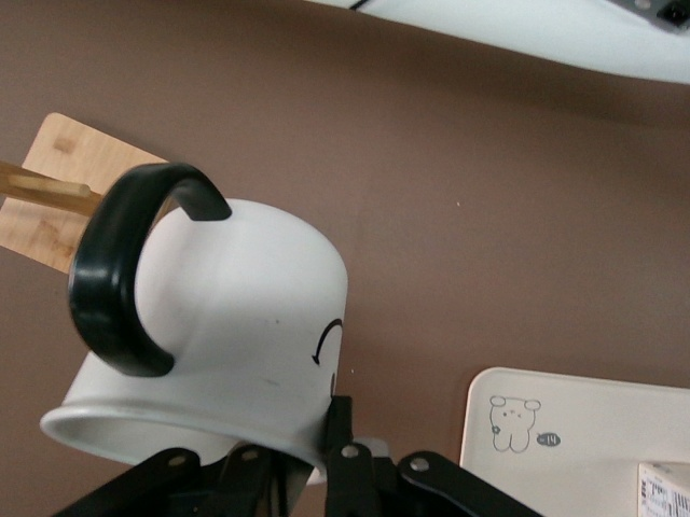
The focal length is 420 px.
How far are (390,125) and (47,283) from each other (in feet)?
1.405

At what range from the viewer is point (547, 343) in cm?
48.2

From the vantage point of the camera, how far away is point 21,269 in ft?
1.524

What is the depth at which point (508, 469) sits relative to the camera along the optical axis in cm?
47.3

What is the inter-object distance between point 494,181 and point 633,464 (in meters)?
0.367

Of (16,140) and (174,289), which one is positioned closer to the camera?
(174,289)

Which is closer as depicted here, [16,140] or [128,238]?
[128,238]

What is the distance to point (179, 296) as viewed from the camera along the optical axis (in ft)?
0.425

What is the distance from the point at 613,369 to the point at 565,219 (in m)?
0.185

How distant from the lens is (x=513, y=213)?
48.7 centimetres

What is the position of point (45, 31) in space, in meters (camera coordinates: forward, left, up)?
(0.474, 0.345, 0.264)

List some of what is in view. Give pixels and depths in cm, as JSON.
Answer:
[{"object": "cup", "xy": [237, 322], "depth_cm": 13.0}]

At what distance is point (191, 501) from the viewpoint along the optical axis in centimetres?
10.3

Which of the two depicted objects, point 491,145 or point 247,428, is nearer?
point 247,428

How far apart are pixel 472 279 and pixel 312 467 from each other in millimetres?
380

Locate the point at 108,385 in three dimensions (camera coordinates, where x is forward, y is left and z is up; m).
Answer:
(0.116, 0.067, -0.034)

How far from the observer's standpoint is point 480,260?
48.3 centimetres

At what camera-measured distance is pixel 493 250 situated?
0.484 meters
